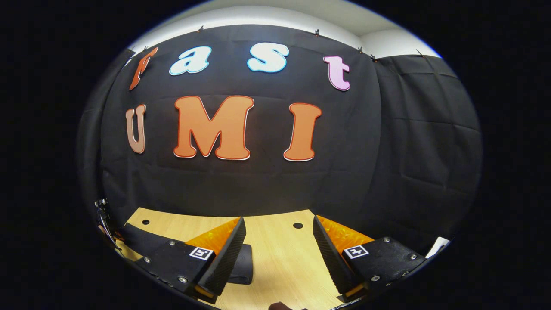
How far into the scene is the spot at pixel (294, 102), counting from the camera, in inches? Around 21.7 in
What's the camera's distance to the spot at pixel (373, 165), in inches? Around 29.1 in
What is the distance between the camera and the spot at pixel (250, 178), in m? Around 0.621 m
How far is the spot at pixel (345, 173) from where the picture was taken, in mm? Around 730 mm
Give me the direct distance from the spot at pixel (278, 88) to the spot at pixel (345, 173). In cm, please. Around 63.1 cm
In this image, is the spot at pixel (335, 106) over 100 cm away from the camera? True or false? False
